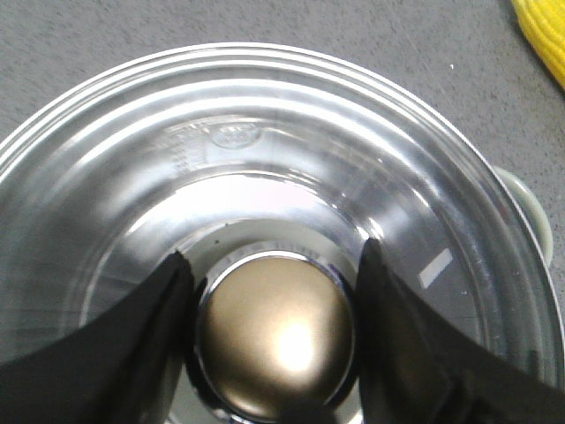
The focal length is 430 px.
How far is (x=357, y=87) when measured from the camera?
0.631ft

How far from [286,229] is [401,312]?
49mm

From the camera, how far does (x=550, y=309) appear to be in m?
0.169

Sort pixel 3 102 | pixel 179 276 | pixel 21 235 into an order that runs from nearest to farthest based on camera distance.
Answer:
1. pixel 179 276
2. pixel 21 235
3. pixel 3 102

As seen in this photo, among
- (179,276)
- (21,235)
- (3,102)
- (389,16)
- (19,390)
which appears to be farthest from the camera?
(389,16)

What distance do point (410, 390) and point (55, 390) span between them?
0.199 feet

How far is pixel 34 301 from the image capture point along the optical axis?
16.5 cm

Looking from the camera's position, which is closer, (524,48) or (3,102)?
(3,102)

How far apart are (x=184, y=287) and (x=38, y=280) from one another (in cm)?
9.2

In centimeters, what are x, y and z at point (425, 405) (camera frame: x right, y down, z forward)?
(2.5, 3.7, 7.6)

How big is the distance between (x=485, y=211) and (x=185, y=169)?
0.422 feet

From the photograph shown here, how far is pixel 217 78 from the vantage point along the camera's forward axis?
0.187 metres

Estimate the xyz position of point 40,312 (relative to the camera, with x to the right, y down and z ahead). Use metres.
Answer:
(-0.093, 0.046, 0.166)

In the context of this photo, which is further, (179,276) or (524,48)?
(524,48)

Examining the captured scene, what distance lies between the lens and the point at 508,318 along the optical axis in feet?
0.579

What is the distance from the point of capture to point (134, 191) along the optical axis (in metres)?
0.183

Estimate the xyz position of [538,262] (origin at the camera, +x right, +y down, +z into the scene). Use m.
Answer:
(0.099, 0.027, 0.170)

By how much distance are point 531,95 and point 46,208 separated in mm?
404

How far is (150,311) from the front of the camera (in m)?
0.086

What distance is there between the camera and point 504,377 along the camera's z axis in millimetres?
70

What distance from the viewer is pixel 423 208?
0.194 meters

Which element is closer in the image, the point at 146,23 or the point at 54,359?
the point at 54,359
